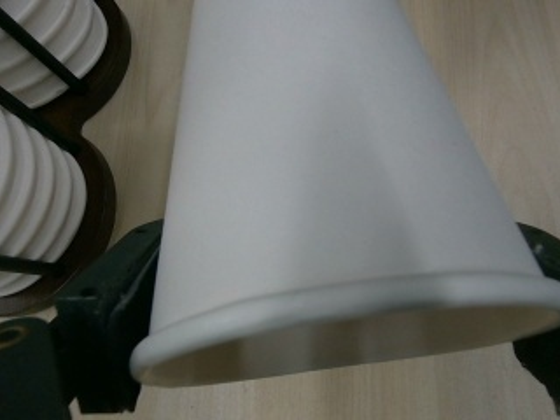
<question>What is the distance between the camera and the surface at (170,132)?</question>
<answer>8.5 in.</answer>
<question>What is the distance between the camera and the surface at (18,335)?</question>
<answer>2.5 in.</answer>
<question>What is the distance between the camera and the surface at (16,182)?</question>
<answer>6.2 in.</answer>
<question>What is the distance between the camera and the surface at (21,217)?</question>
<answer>6.3 in.</answer>
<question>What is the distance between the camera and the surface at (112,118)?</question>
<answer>8.8 in.</answer>
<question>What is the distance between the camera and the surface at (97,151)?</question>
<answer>8.3 in.</answer>
